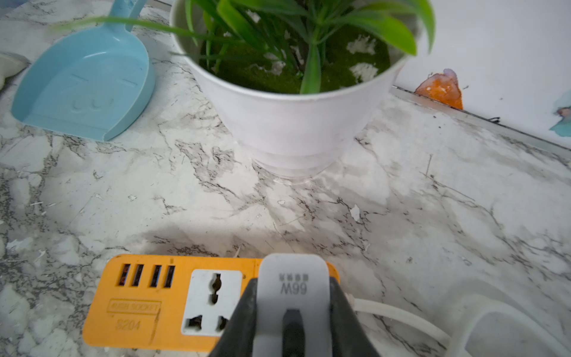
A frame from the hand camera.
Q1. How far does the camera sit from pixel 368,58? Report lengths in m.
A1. 0.123 m.

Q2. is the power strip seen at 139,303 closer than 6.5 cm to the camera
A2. No.

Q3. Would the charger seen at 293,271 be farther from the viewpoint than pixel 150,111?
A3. No.

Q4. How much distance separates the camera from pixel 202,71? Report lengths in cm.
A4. 8.2 cm.

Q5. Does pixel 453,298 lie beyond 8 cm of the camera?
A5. Yes.

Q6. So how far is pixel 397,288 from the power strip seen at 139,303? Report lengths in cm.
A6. 17.8 cm.

